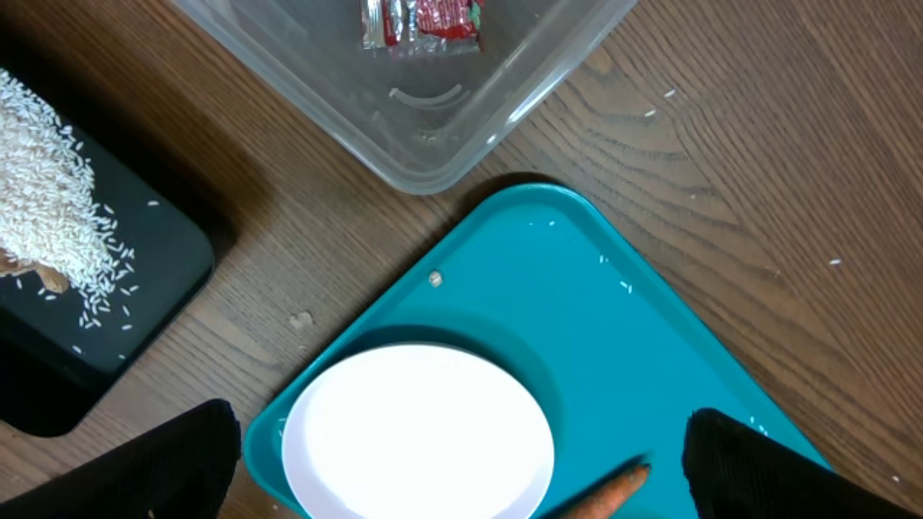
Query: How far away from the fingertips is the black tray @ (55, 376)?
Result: Approx. 349 mm
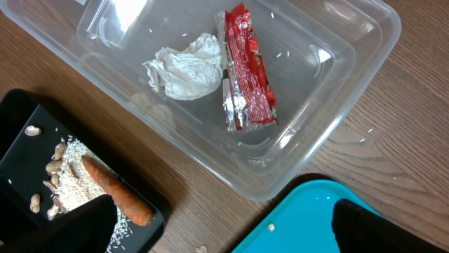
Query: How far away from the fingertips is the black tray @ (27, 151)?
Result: Approx. 375 mm
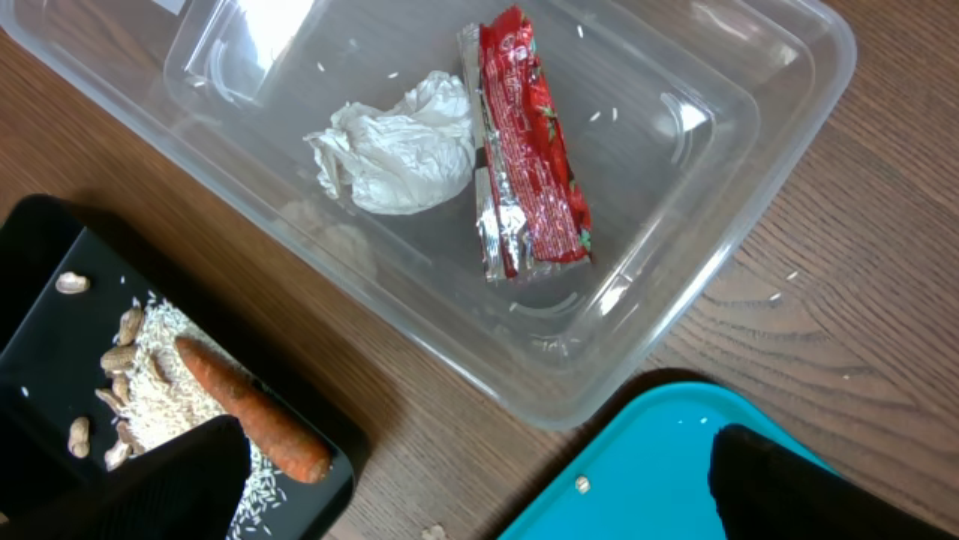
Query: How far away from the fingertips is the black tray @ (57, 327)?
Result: Approx. 378 mm
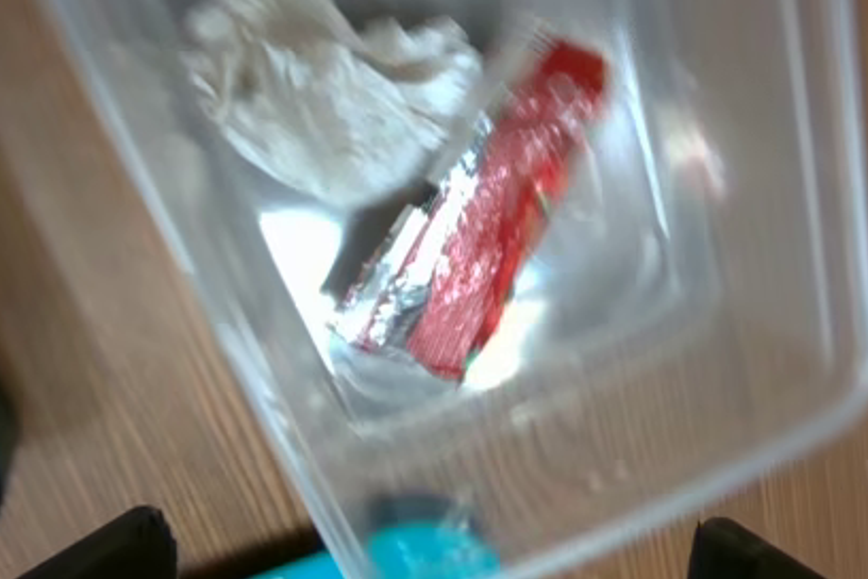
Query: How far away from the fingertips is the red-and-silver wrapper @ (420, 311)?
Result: Approx. 166 mm
